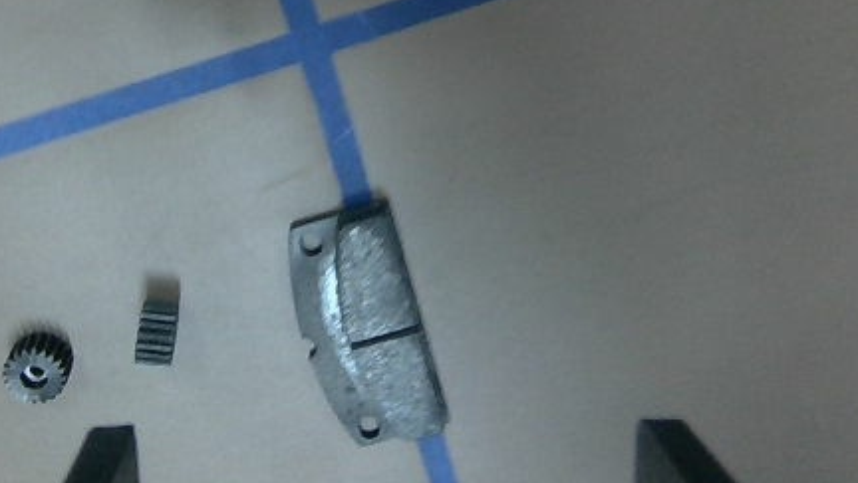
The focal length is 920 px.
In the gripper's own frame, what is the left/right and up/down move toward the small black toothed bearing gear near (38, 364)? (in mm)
Left by 105 millimetres, then down by 41 millimetres
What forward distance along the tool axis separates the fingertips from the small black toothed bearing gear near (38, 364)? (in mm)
Approximately 145 millimetres
